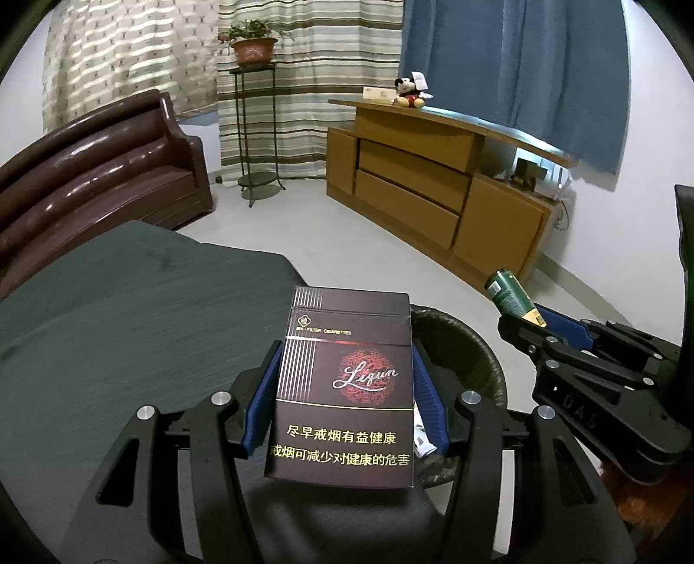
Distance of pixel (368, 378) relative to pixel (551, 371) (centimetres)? 7.6 centimetres
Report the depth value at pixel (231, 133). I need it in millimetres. 1700 millimetres
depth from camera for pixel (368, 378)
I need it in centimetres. 9.5 centimetres
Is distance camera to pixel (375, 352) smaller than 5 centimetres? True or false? false
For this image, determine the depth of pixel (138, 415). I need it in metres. 0.055 metres
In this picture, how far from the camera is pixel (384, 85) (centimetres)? 150.8 centimetres
